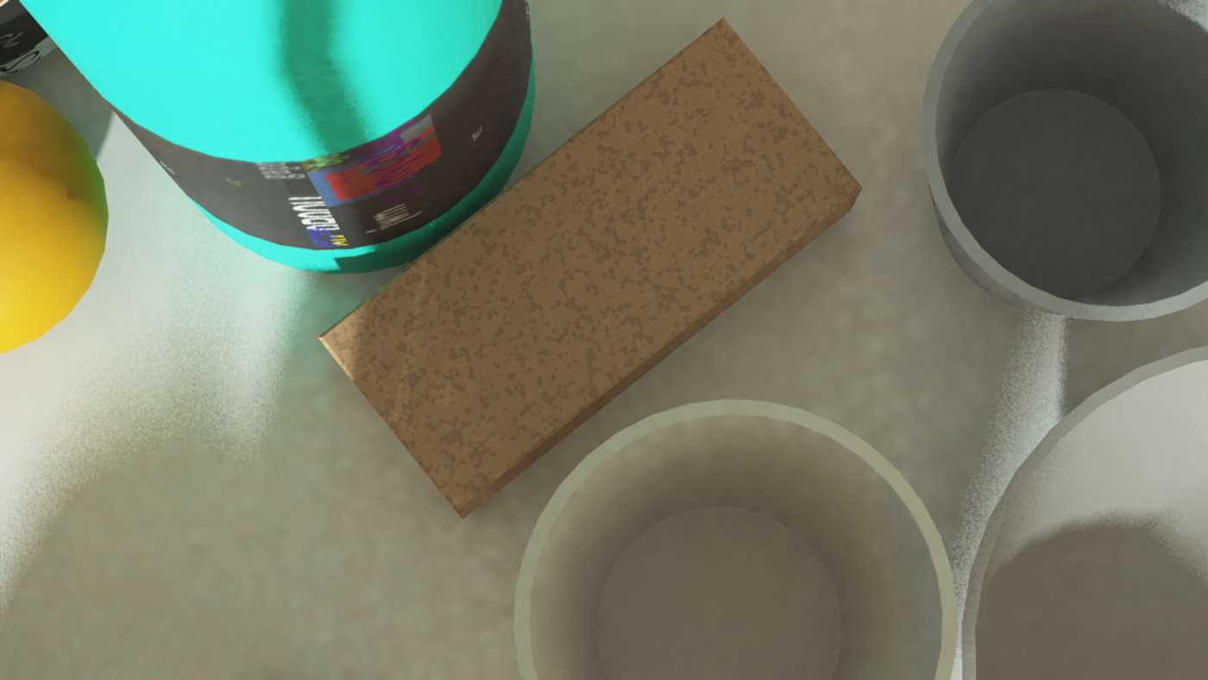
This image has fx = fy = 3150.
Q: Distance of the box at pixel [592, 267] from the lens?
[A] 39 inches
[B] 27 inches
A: B
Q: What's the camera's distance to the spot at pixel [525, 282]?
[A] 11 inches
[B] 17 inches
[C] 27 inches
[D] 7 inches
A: C
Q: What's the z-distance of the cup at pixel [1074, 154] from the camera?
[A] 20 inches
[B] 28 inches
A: B
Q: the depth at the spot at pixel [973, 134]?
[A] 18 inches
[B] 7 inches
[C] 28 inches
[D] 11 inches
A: C
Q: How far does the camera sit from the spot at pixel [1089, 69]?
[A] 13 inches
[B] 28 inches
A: B
